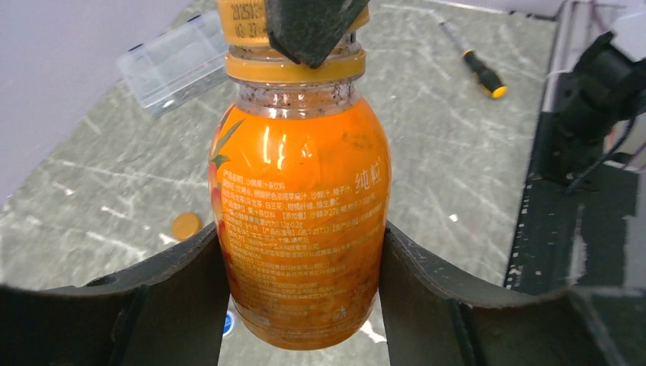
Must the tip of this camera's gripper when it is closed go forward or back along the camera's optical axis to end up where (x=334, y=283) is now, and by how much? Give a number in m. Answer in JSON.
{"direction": "back", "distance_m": 0.043}

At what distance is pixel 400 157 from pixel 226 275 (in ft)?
1.276

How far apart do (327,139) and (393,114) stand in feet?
1.472

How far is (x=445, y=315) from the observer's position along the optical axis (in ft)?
0.224

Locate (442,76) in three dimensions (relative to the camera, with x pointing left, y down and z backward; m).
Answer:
(-0.199, -0.178, -0.538)

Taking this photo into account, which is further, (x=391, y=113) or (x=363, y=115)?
(x=391, y=113)

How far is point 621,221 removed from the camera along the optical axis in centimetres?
39.8

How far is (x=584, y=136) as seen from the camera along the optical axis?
0.430m

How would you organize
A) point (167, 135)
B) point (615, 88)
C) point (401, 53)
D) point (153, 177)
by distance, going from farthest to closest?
point (401, 53) → point (167, 135) → point (153, 177) → point (615, 88)

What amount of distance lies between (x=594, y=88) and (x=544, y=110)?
0.113 metres

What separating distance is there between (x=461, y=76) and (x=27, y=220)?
27.84 inches

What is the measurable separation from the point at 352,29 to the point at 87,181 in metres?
0.569

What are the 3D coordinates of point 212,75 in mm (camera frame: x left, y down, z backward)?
(187, -187, -560)

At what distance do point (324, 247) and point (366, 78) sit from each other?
1.647 feet

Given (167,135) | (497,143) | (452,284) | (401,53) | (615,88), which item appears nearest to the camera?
(452,284)

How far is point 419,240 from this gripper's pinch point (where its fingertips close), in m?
0.300

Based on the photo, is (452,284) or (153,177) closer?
(452,284)

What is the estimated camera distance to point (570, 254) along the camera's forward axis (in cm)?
38.7

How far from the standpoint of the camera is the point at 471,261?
0.397 meters

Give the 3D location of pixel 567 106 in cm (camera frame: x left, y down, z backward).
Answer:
(-32.9, -10.5, -43.5)

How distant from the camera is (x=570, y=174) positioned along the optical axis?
0.421 m

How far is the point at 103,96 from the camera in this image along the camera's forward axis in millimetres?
594

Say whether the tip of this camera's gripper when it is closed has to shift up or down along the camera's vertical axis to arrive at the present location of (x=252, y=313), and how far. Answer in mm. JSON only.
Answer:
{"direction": "down", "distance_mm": 29}

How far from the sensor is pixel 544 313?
0.042m

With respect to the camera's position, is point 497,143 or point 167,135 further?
point 167,135

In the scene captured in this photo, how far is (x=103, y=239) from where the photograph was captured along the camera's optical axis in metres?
0.459

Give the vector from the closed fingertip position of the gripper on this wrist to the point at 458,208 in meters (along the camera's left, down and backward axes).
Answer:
(-0.184, 0.013, -0.280)
